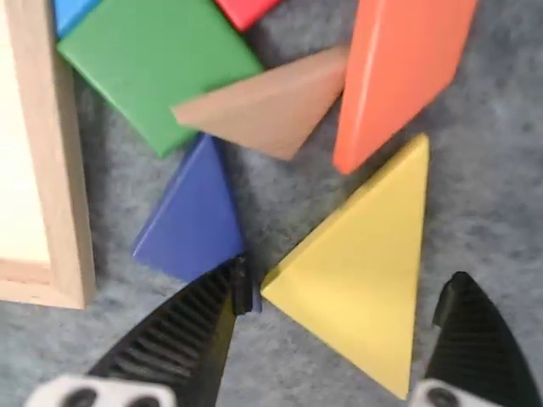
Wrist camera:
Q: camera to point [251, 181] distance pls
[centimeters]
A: About 11.6 centimeters
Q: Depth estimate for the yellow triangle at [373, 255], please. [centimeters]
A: About 11.7 centimeters
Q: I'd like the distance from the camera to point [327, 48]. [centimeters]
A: About 9.7 centimeters
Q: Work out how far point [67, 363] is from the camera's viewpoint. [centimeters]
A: About 15.9 centimeters
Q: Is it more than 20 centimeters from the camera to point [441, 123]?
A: No
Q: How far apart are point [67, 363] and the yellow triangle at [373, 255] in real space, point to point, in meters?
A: About 0.132 meters
